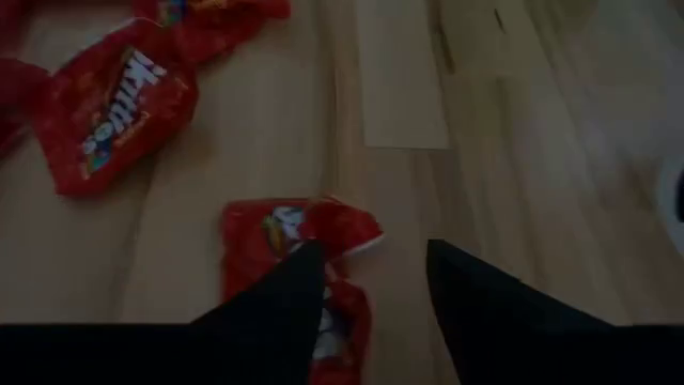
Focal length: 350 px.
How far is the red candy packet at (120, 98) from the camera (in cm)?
14.4
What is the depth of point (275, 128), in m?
0.163
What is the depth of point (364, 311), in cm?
11.7
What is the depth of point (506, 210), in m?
0.154
